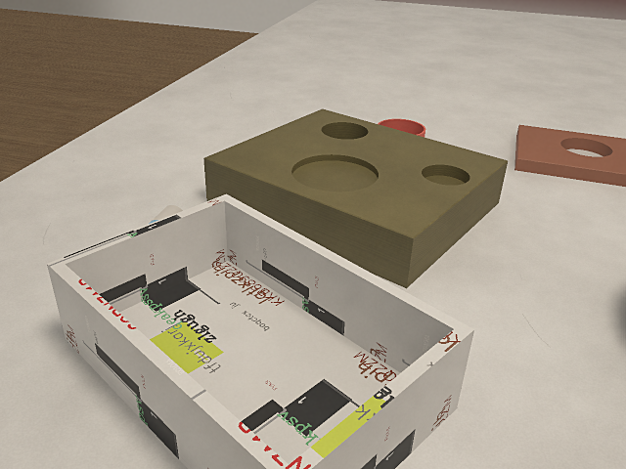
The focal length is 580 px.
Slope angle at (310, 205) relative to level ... 89 deg
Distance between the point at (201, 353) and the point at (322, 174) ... 15cm
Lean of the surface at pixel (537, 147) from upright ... 90 deg
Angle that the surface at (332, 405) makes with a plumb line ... 90 deg
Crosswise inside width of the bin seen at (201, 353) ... 8cm
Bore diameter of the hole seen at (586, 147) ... 4cm
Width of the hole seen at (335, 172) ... 5cm
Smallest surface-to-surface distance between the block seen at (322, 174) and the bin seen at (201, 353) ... 4cm
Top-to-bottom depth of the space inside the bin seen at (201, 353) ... 4cm
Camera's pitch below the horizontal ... 31 deg
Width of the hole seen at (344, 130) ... 3cm
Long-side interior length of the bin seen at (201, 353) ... 13cm
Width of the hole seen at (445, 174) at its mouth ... 3cm
